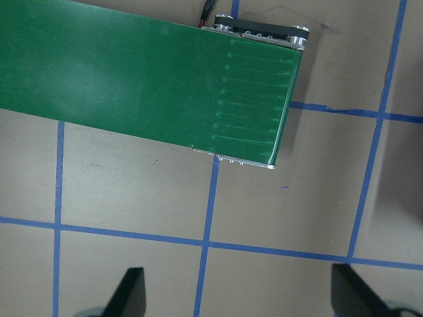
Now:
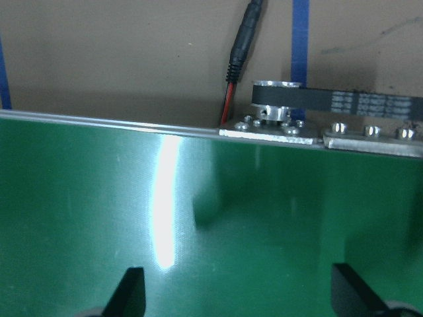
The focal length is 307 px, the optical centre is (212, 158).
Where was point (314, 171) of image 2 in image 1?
[237, 46]
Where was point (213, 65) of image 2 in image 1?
[194, 10]
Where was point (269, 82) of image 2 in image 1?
[222, 15]
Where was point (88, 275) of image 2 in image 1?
[126, 94]
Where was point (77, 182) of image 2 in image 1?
[131, 44]
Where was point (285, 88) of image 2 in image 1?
[229, 18]
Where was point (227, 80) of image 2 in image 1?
[200, 17]
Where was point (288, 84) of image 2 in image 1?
[230, 17]
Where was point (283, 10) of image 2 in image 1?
out of view
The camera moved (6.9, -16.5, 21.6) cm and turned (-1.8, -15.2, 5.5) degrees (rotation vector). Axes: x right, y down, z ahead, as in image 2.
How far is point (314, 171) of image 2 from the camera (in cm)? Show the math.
Same point in image 1: (237, 46)
Lens distortion: small
Without the rotation = (237, 46) rotated by (1.8, 15.2, -5.5) degrees = (311, 22)
Shift in y = 22 - 171 = -149 px
Pixels from centre = 22 - 158 = -136 px
Depth = (focal length × move down - pixels from centre × move ahead) / shift = (307 × (-16.5) - (-136) × 21.6) / (-149) = (-5065.5 - (-2937.6)) / (-149) = -2127.9 / (-149) = 14.3 cm
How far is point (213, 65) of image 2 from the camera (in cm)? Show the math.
Same point in image 1: (194, 10)
Lens distortion: small
Without the rotation = (194, 10) rotated by (1.8, 15.2, -5.5) degrees = (261, -6)
Shift in y = -6 - 65 = -71 px
Pixels from centre = -6 - 158 = -164 px
Depth = (focal length × move down - pixels from centre × move ahead) / shift = (307 × (-16.5) - (-164) × 21.6) / (-71) = (-5065.5 - (-3542.4)) / (-71) = -1523.1 / (-71) = 21.5 cm
